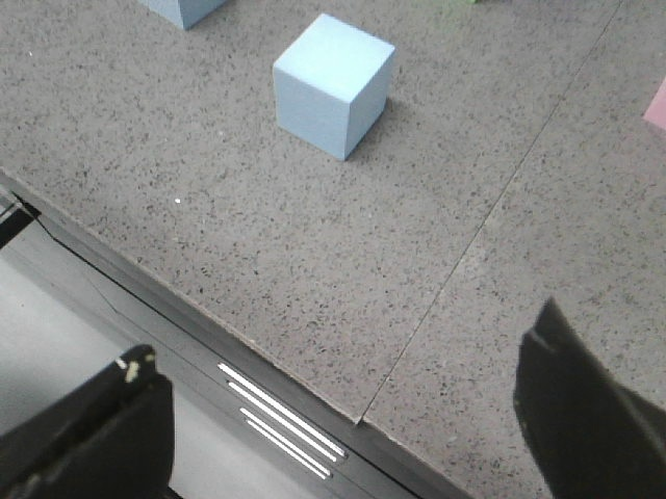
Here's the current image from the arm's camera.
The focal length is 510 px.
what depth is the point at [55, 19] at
16.5 in
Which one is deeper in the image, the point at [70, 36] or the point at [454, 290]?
The point at [70, 36]
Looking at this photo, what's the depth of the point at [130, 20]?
16.7 in
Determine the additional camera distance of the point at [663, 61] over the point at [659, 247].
3.6 in
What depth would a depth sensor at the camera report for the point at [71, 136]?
14.4 in
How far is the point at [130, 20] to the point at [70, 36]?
1.9 in
